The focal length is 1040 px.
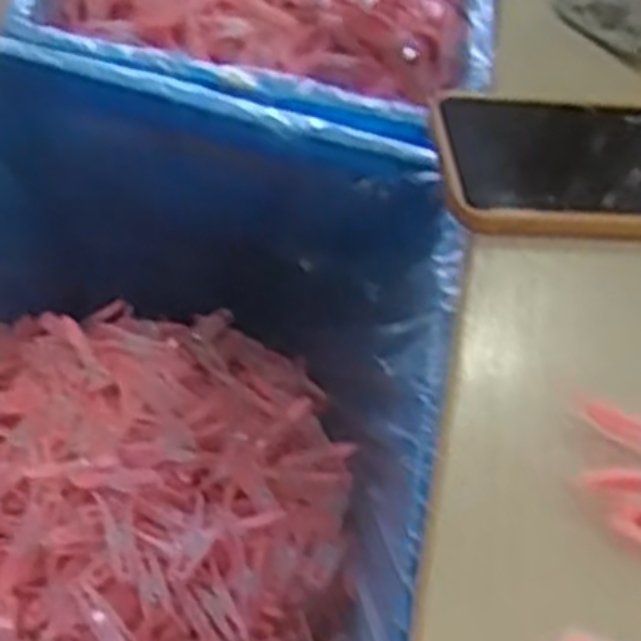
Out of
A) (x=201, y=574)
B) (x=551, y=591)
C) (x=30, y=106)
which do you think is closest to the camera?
(x=551, y=591)

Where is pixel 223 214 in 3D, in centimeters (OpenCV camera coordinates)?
(-9.6, -10.3, 103.4)

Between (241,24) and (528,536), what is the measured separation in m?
0.80

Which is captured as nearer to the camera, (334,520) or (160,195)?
(334,520)

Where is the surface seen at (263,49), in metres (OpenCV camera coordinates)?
(-0.058, -0.265, 1.059)

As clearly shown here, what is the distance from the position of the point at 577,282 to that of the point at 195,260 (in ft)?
2.25

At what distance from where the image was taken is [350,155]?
0.98 metres

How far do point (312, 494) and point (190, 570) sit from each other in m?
0.15

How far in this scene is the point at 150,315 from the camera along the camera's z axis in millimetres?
1119

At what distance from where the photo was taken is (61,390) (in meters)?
0.93

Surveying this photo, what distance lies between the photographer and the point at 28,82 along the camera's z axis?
0.94 metres

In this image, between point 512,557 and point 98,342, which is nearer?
point 512,557

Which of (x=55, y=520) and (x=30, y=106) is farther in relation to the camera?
(x=30, y=106)

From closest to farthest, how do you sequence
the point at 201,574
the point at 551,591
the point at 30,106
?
the point at 551,591, the point at 201,574, the point at 30,106

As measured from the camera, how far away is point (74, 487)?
858 mm

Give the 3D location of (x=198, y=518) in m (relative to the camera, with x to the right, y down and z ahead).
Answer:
(-0.101, 0.163, 0.847)

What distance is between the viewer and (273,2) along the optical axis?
42.77 inches

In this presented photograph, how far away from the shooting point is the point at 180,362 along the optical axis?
3.339 feet

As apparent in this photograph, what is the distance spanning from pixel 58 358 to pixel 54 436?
4.85 inches

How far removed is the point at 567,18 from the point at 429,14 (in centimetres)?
62.2

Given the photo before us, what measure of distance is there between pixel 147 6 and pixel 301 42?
158 millimetres

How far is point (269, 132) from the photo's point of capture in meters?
0.97

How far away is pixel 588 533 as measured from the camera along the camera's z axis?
1.185 ft
